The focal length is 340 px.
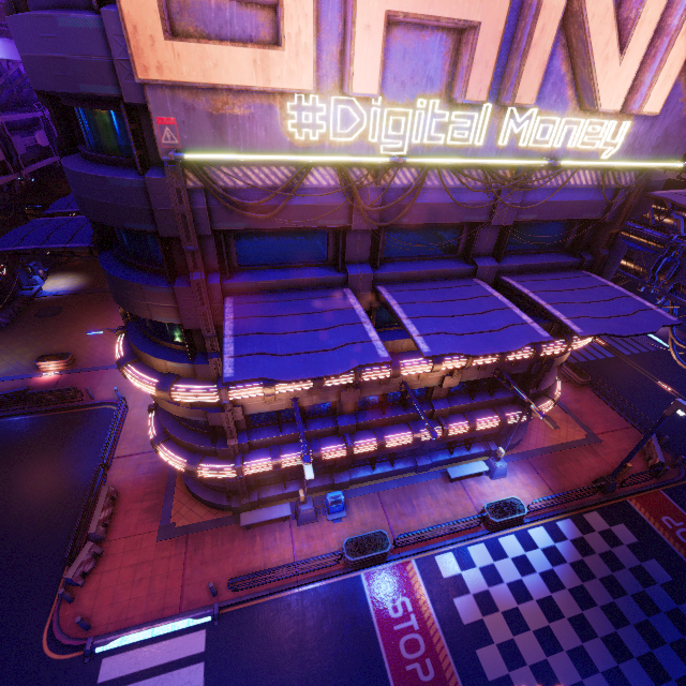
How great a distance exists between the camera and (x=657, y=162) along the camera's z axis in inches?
432

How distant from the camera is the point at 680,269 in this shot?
16766mm

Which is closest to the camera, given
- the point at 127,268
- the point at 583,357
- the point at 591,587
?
the point at 127,268

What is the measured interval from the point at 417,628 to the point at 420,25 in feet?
67.0

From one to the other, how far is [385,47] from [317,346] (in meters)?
6.86

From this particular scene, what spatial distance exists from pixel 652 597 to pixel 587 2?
2299cm

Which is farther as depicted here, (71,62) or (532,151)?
(532,151)

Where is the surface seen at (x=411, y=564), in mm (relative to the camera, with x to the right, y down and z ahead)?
(3299, 10728, 16625)

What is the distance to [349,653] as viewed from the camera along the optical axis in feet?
45.5

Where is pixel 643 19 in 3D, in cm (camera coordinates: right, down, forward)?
(689, -741, 786)

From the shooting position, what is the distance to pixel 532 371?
17.4 metres

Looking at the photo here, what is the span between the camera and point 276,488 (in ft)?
60.5

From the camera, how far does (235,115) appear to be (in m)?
7.49

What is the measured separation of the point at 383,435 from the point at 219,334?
29.7ft

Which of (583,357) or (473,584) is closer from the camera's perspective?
(473,584)

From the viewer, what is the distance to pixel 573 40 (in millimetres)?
8086

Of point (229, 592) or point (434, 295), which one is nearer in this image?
point (434, 295)

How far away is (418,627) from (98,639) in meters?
13.0

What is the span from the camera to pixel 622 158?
10.5 meters

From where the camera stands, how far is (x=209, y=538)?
16922mm

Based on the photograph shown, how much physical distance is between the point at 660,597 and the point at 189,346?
23.8 m

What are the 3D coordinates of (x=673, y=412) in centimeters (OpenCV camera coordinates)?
(1573, 329, 1631)

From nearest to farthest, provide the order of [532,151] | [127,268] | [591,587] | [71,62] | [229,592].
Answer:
[71,62]
[532,151]
[127,268]
[229,592]
[591,587]
